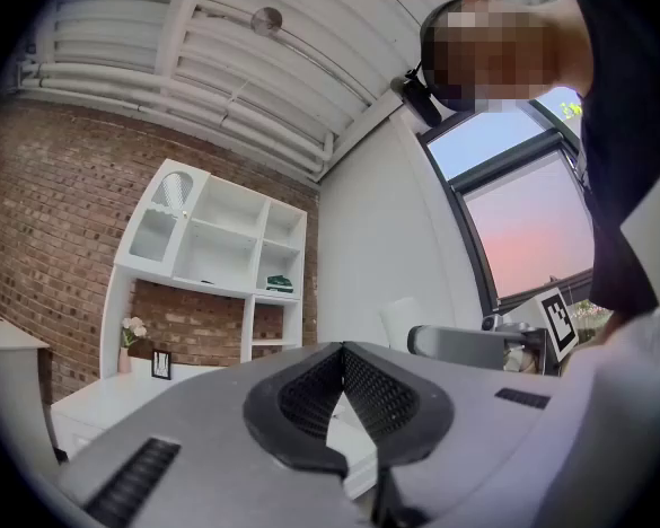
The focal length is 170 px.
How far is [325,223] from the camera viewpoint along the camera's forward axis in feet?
5.405

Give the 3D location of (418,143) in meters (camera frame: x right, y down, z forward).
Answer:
(0.604, -0.838, 0.934)

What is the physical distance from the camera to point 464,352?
0.094m

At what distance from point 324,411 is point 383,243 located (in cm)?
104.0

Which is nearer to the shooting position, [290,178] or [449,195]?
[449,195]

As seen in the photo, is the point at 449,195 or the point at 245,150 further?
the point at 245,150

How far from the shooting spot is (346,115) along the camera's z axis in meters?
1.375

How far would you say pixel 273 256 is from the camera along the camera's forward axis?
1.234 metres

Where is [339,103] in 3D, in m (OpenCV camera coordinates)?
(0.060, -1.538, 1.242)

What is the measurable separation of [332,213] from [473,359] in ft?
5.249

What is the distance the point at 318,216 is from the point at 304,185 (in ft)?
1.333

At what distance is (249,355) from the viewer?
2.565ft

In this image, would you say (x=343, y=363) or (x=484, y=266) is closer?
(x=343, y=363)

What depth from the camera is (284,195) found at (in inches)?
63.19

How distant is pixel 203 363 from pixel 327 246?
1275mm

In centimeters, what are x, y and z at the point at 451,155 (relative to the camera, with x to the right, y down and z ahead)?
(92.2, -83.1, 96.8)

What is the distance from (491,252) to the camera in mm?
736

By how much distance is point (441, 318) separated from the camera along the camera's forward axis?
667 millimetres

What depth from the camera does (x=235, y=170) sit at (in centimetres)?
133.2

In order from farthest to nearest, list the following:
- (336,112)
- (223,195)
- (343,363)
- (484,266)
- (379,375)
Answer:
(336,112) → (223,195) → (484,266) → (343,363) → (379,375)

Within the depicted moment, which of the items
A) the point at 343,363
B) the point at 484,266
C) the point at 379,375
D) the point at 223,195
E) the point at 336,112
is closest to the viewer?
the point at 379,375

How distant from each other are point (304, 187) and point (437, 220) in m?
1.479

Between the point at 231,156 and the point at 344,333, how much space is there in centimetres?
184.1
